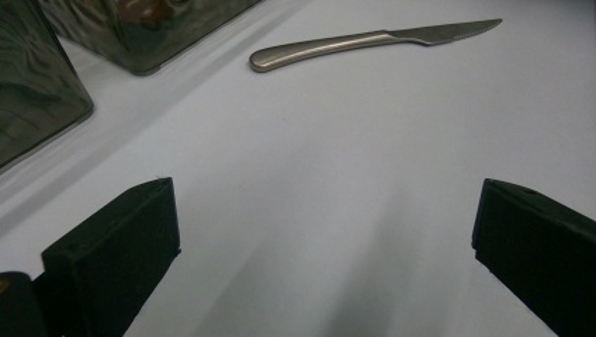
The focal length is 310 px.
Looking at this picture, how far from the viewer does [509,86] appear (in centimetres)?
21.5

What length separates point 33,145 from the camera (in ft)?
0.490

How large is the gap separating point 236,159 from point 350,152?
0.062 m

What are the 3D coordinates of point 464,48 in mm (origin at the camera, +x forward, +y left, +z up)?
(239, -131, 95)

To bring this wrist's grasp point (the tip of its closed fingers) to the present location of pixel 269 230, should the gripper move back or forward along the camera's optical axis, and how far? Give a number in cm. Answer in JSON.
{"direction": "forward", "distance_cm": 2.4}

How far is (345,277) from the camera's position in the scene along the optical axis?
0.127m

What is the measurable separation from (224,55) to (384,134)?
122 mm

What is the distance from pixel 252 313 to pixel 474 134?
0.161 m

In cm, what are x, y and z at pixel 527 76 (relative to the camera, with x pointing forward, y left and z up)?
(22.4, -17.0, 6.9)

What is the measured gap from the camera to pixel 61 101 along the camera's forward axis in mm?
152

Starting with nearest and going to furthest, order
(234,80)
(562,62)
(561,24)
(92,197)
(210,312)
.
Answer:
1. (210,312)
2. (92,197)
3. (234,80)
4. (562,62)
5. (561,24)

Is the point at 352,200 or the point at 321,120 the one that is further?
the point at 321,120

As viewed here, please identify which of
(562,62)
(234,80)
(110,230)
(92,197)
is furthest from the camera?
(562,62)

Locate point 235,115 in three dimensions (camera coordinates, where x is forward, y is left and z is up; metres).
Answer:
(0.178, 0.037, 0.031)

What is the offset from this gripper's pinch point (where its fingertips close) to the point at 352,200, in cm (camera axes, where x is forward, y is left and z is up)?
(3.6, -1.7, -0.8)

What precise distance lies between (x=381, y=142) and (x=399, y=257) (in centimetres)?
6.7

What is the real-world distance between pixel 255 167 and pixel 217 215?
3.2 centimetres

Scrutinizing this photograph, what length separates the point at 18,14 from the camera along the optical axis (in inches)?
4.83

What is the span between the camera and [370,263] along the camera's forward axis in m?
0.132

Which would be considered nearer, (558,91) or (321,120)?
(321,120)

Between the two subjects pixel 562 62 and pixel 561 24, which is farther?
pixel 561 24

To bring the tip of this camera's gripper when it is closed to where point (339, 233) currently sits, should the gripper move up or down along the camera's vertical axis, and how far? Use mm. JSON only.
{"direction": "down", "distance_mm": 22}

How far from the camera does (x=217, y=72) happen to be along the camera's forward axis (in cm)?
20.0

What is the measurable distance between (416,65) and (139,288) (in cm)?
22.1

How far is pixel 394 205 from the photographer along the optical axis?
150 mm

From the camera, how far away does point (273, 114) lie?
181mm

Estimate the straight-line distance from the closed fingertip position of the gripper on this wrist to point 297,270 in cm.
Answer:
3.9
